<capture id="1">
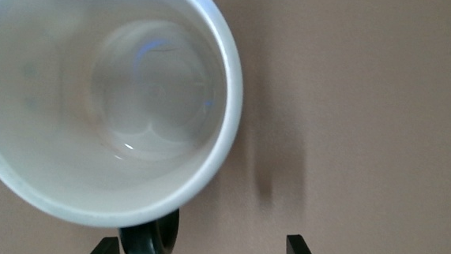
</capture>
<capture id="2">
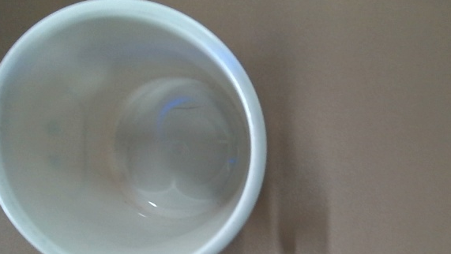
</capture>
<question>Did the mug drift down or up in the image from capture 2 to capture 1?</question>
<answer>Up.</answer>
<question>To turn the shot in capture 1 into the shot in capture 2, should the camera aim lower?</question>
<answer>No.</answer>
